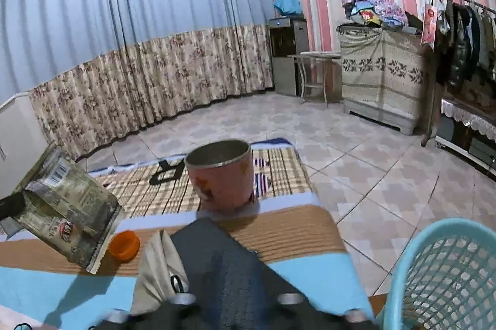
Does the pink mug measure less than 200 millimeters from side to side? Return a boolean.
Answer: True
